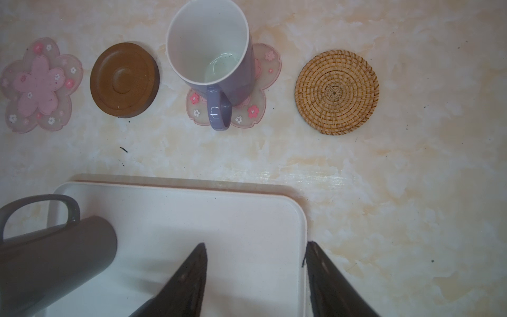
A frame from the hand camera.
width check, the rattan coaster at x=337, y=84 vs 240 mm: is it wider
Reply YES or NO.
NO.
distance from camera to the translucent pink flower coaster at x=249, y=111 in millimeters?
Approx. 257 mm.
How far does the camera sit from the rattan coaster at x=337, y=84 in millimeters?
Approx. 244 mm.
